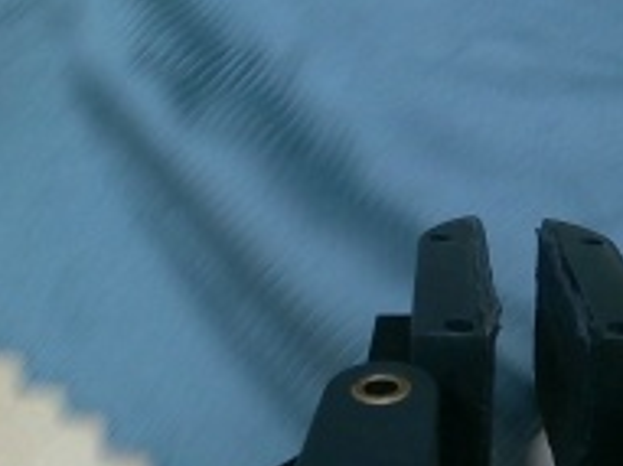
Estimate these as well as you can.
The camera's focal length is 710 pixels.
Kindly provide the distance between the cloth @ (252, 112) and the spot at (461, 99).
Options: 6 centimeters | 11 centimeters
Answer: 6 centimeters
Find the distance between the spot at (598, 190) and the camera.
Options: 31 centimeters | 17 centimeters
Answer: 17 centimeters
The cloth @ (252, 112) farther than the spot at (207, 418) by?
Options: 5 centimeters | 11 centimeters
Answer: 5 centimeters
